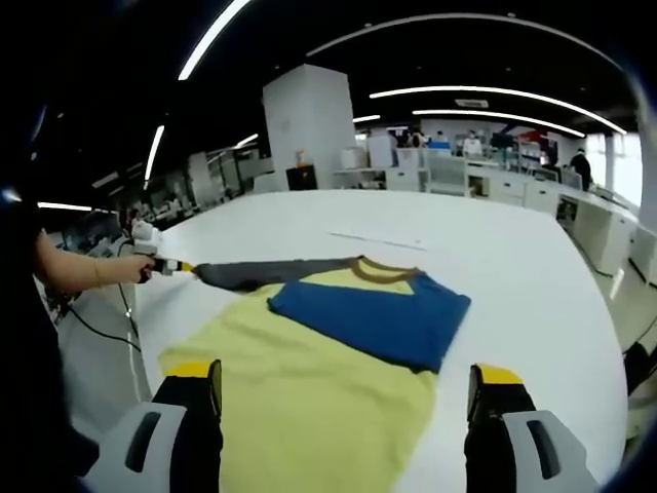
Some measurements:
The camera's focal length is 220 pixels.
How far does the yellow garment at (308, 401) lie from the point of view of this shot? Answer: 20.2 cm
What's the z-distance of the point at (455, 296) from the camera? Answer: 30.9 cm
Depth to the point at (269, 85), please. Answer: 271.0 cm
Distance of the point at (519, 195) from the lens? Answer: 163.9 cm
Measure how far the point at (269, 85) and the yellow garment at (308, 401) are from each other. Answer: 430.0 cm
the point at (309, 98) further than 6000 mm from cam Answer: No
